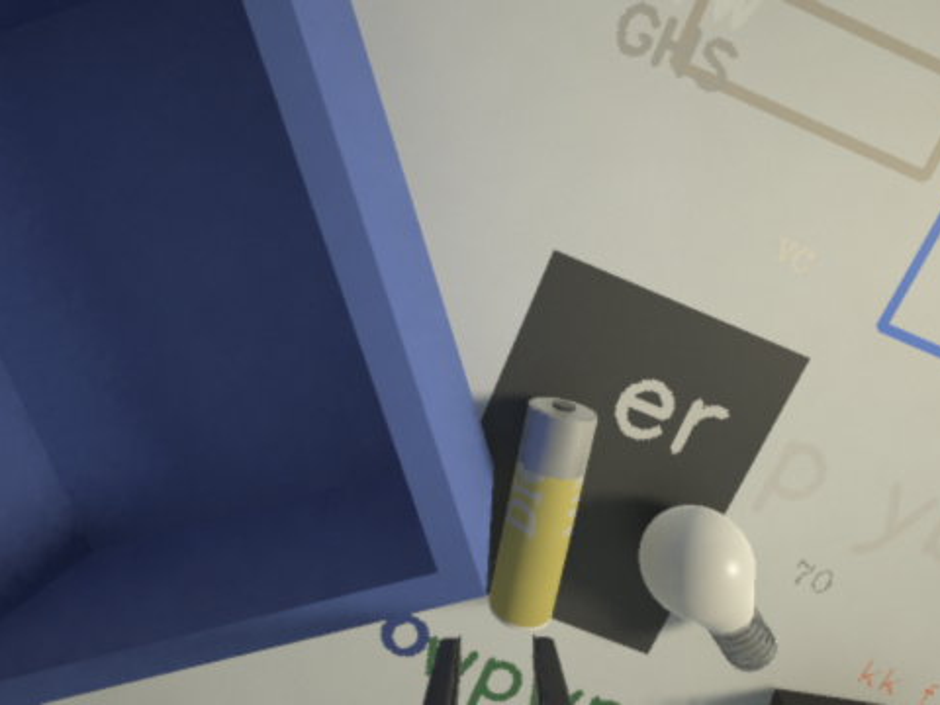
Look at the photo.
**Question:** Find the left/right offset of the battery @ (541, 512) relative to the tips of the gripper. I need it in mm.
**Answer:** 13 mm to the right

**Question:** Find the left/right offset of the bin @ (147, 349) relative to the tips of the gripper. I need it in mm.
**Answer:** 109 mm to the left

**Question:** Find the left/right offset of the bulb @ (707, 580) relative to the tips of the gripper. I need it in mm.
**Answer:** 59 mm to the right

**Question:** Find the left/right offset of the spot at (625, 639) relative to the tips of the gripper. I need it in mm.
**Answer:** 46 mm to the right

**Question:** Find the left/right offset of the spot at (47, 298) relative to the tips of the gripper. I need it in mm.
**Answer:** 138 mm to the left

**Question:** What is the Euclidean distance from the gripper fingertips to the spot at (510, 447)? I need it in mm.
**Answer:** 77 mm

